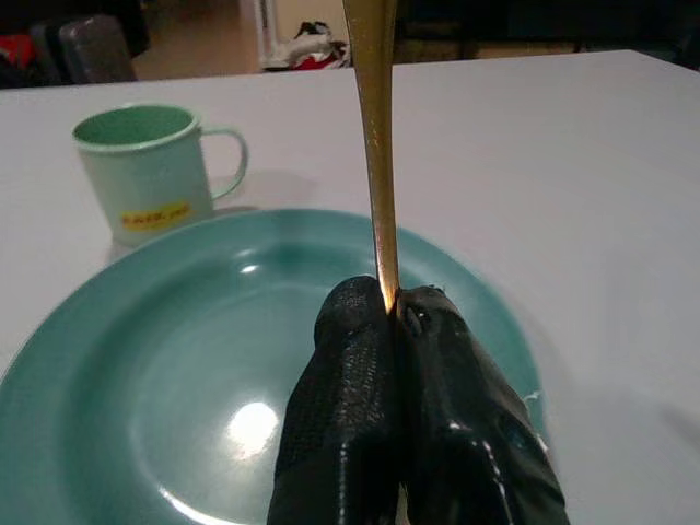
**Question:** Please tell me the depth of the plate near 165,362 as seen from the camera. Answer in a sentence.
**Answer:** The depth of the plate near 165,362 is 8.5 in.

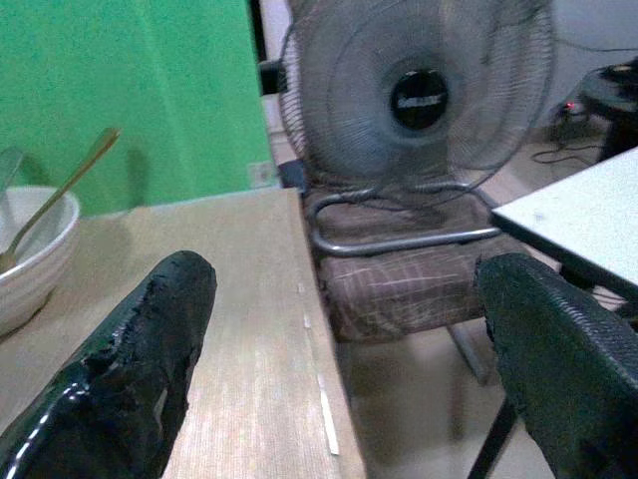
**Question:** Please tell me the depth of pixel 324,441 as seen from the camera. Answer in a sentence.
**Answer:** The depth of pixel 324,441 is 8.0 in.

